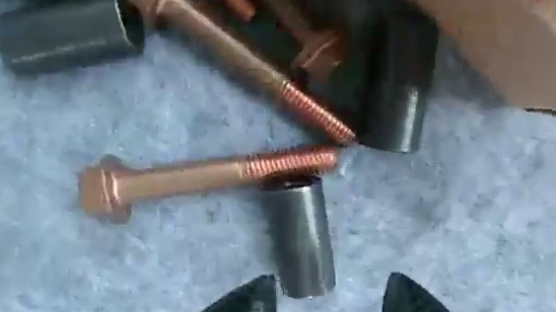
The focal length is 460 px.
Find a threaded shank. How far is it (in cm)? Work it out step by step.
Location: (317, 117)
Opposite edges: (282, 90), (351, 142)
Size in pixels = √((351 - 282)² + (142 - 90)²) = 86 px
Physical size ≈ 2.5 cm
Distance = focal length × physical size / size in pixels = 460 × 2.5 / 86 = 13.4 cm
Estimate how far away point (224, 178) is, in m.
0.13
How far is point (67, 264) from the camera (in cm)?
14.8
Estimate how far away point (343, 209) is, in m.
0.15
